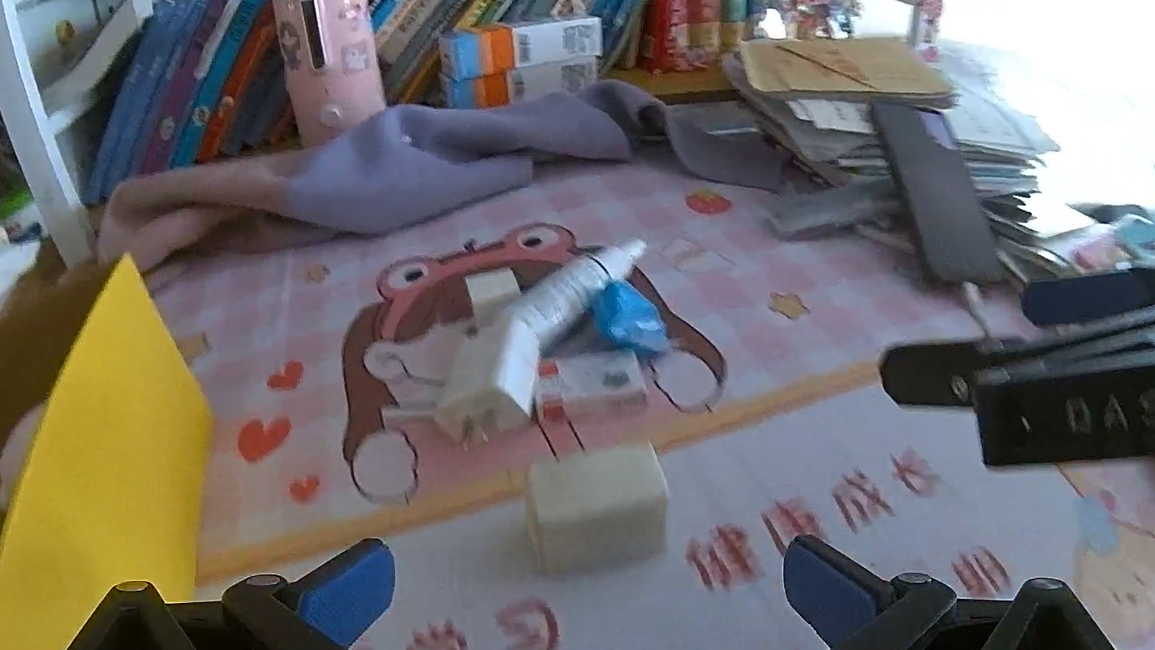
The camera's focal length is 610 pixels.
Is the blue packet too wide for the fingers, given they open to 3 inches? no
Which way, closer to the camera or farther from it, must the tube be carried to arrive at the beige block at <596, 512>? closer
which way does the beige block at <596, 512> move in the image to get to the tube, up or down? up
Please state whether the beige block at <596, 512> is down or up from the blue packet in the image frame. down
